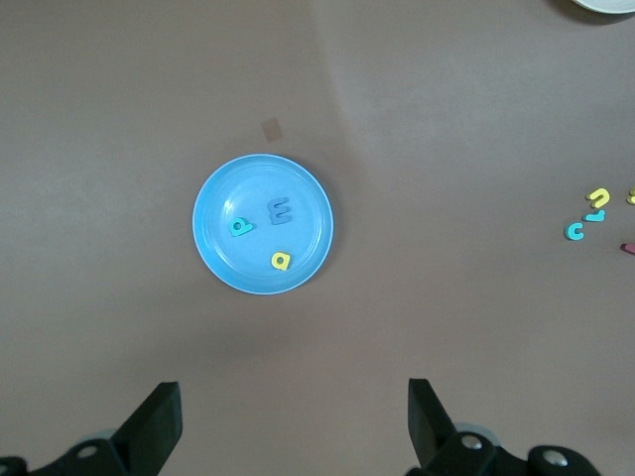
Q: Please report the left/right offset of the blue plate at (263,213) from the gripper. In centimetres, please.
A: Should be 7.3 centimetres left.
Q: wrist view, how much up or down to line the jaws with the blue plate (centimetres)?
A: Looks like 6.9 centimetres up.
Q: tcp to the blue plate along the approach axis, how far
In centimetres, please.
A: Approximately 39.8 centimetres.
